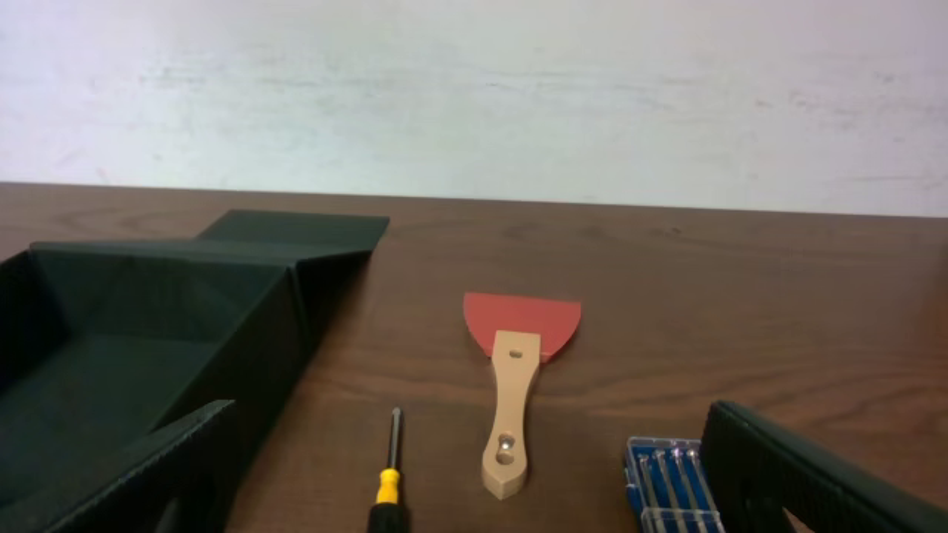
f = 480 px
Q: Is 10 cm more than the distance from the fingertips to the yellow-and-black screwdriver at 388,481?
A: No
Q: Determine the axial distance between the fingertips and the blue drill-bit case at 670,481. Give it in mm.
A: That'd be 111 mm.
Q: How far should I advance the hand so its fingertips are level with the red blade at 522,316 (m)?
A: 0.258 m.
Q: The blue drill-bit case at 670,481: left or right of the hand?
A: Right, judging by the image.
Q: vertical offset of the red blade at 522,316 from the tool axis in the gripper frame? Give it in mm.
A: Move 124 mm down.
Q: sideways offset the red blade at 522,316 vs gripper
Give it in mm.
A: It comes to 40 mm to the right.
